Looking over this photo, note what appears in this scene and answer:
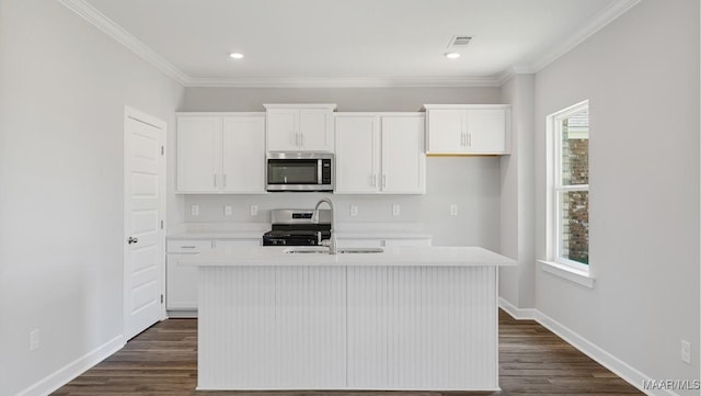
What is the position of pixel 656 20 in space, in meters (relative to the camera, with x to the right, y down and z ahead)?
(1.91, -1.11, 2.76)

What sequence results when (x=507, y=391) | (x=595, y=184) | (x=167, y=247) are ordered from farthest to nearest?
(x=167, y=247)
(x=595, y=184)
(x=507, y=391)

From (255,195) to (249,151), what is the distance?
0.56 meters

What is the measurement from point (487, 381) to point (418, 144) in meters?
2.69

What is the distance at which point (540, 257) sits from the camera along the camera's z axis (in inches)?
174

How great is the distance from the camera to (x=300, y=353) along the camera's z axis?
280cm

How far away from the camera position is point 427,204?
5230 mm

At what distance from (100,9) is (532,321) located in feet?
15.2

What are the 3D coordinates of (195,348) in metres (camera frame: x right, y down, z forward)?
(-1.29, 1.25, 3.68)

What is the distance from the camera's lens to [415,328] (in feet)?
9.20

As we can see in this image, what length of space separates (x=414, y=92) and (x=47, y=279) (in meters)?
3.97

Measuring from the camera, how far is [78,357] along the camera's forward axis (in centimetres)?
313

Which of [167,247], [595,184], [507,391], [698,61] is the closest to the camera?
[698,61]

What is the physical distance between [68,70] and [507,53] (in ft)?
11.9

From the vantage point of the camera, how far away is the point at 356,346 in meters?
2.81

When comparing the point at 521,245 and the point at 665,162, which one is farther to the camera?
the point at 521,245

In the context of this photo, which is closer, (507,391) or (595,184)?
(507,391)

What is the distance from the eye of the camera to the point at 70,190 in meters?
3.03

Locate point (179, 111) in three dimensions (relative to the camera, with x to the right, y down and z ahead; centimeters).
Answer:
(-193, -97, 499)

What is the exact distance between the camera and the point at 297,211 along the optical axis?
508cm

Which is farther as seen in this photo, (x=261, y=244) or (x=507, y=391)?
(x=261, y=244)

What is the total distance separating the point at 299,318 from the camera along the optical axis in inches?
110

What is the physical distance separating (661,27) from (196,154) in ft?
13.8
